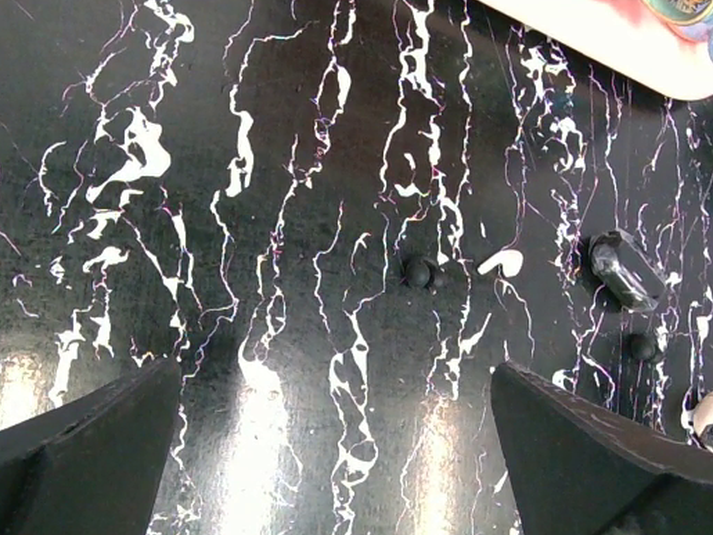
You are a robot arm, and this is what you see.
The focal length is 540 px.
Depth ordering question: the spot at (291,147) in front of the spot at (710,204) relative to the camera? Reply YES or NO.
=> YES
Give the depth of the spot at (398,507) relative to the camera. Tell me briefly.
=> It's roughly 320 millimetres from the lens.
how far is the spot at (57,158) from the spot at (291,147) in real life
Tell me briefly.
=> About 128 millimetres apart.
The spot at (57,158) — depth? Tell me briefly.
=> The spot at (57,158) sits about 277 millimetres away.
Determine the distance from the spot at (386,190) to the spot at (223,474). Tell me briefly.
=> It comes to 197 millimetres.
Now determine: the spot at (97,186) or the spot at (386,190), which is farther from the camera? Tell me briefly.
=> I'd go with the spot at (386,190).
